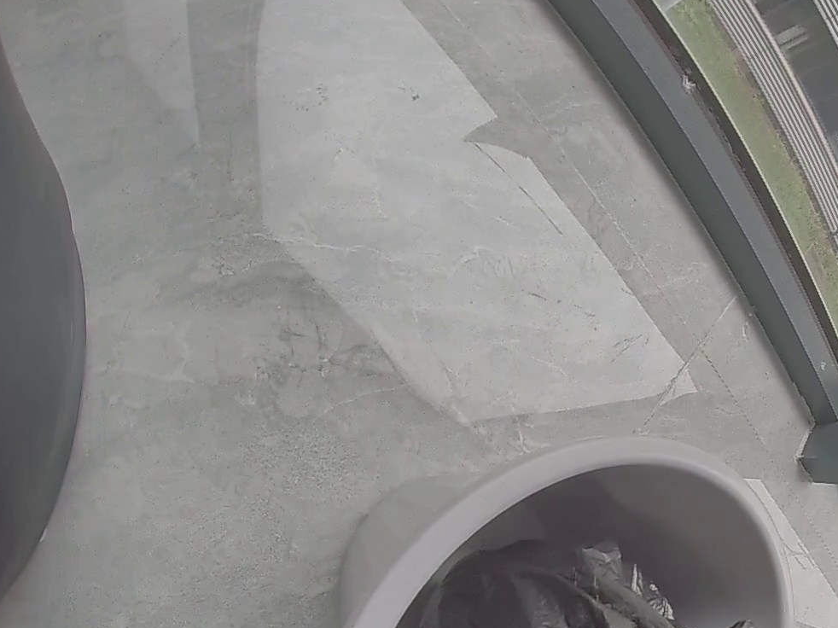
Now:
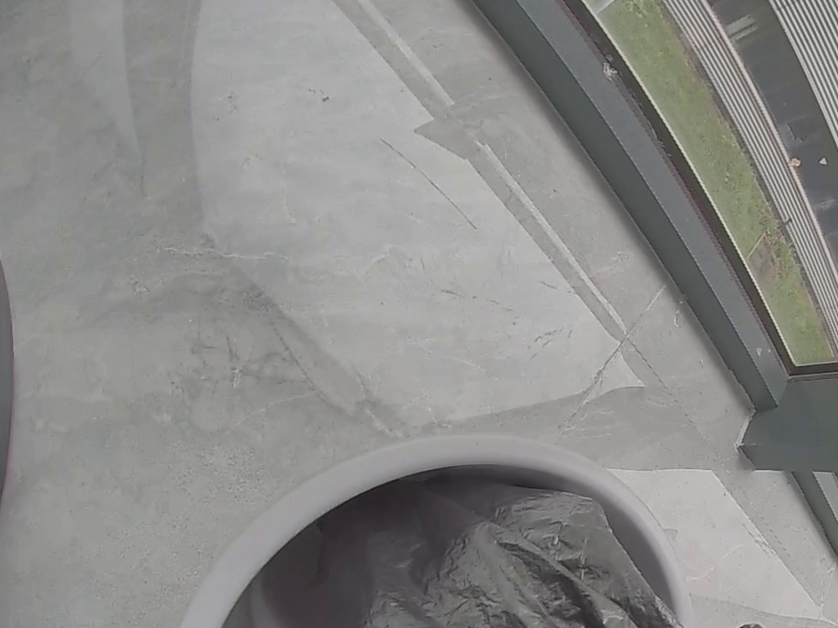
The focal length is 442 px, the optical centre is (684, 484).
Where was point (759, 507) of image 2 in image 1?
[814, 519]
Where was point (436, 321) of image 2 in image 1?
[522, 322]
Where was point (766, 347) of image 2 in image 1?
[829, 362]
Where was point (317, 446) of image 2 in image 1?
[401, 438]
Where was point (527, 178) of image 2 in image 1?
[609, 188]
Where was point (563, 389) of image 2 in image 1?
[638, 395]
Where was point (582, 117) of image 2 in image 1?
[661, 130]
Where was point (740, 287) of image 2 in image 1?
[804, 302]
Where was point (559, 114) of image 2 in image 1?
[638, 127]
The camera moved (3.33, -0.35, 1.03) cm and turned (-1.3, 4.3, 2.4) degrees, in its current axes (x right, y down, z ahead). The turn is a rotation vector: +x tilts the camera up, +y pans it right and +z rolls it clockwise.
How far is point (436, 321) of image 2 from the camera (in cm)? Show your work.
In image 1: (522, 322)
Lens distortion: too large to triangulate
Estimated depth ≈ 29.8 cm
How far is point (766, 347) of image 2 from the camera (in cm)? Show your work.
In image 1: (829, 362)
Lens distortion: small
Without the rotation = (829, 362) rotated by (1.3, -4.3, -2.4) degrees = (789, 349)
Disparity in x = 789 - 766 = 23 px
Pixels from centre = 789 - 684 = 105 px
Depth = (focal length · move right - pixels from centre · move ahead) / disparity = (442 · 3.33 - 105 · 1.03) / 23 = (1471.86 - 108.15) / 23 = 1363.71 / 23 = 59.3 cm
